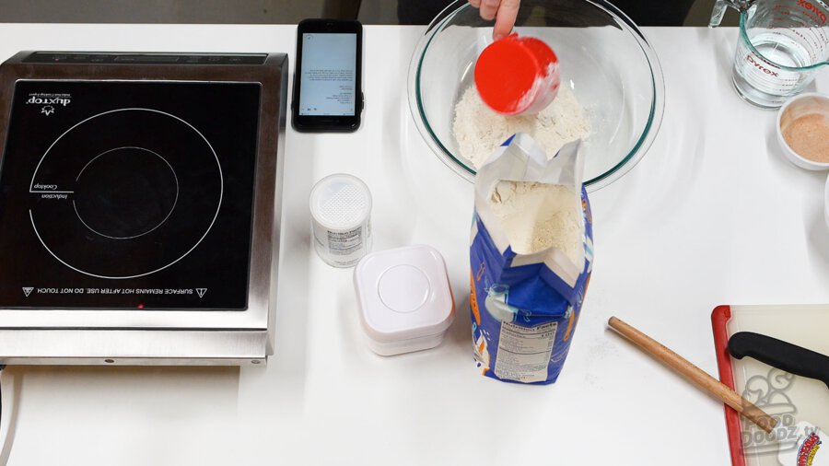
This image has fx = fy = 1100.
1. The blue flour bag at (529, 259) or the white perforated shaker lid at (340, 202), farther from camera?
The white perforated shaker lid.
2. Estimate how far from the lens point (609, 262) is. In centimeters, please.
About 129 cm.
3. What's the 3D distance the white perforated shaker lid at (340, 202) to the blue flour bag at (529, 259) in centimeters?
About 28 cm.
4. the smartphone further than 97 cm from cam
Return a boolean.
True
